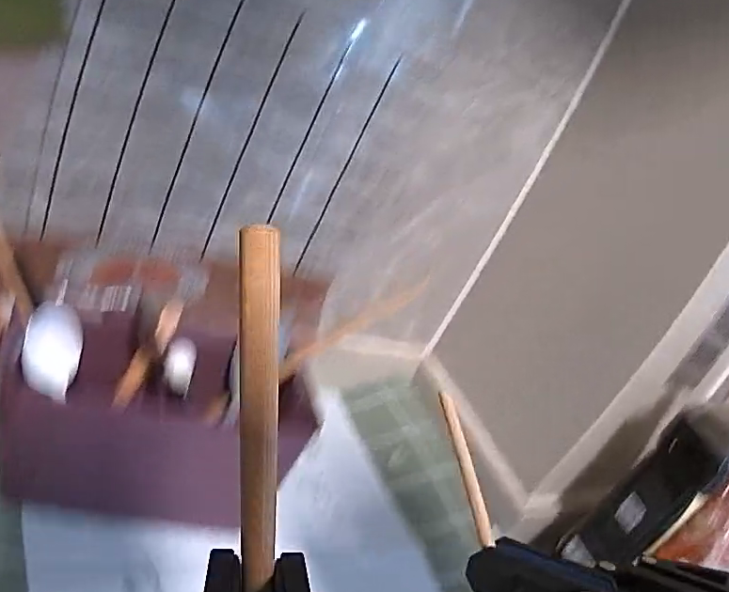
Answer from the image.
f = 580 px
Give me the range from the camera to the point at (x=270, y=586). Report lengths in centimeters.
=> around 10.6 cm
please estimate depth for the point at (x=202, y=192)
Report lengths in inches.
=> around 15.5 in
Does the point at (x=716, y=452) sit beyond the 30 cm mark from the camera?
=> yes
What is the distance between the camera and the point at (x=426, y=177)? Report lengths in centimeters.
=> around 47.5 cm
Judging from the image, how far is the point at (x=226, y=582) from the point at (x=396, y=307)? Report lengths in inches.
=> around 18.1 in
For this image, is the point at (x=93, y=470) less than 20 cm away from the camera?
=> no
